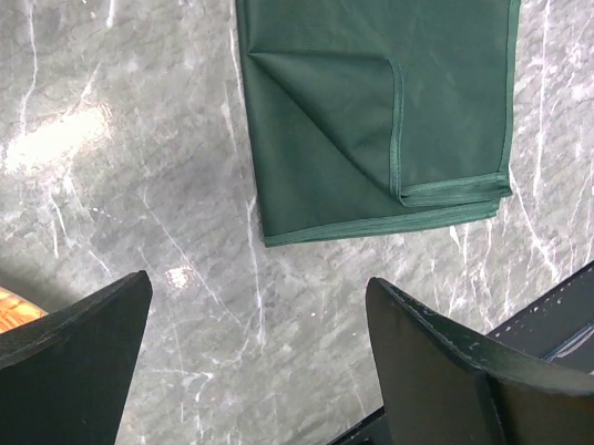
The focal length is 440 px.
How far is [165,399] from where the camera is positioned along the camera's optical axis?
31.3cm

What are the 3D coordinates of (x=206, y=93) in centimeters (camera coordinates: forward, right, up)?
(29.6, -6.2, 8.8)

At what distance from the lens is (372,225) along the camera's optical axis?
14.18 inches

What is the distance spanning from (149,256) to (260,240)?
0.082 meters

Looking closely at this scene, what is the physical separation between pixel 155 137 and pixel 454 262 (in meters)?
0.279

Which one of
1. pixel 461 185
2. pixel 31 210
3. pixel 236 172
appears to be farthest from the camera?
pixel 461 185

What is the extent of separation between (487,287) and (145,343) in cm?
31.2

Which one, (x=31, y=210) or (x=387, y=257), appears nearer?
(x=31, y=210)

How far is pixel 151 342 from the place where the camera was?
0.304 m

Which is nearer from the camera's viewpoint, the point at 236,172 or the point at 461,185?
the point at 236,172

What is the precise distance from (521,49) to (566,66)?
0.059 m

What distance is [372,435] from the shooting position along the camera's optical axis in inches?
15.35

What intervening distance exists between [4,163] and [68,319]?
21.0cm

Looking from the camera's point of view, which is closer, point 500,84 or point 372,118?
point 372,118

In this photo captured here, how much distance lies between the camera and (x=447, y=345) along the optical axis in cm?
8.9

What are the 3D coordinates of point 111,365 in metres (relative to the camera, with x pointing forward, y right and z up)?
(0.113, -0.050, -0.039)

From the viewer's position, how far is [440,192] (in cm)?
38.0

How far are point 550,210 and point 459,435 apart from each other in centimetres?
42.5

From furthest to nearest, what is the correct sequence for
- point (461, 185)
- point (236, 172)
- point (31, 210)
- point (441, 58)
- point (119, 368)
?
point (461, 185) > point (441, 58) > point (236, 172) > point (31, 210) > point (119, 368)

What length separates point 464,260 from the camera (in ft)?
1.324

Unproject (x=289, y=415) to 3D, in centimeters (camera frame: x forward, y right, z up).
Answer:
(35.6, -0.6, -16.1)

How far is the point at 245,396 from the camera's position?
338 millimetres

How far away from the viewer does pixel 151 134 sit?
28.6 centimetres
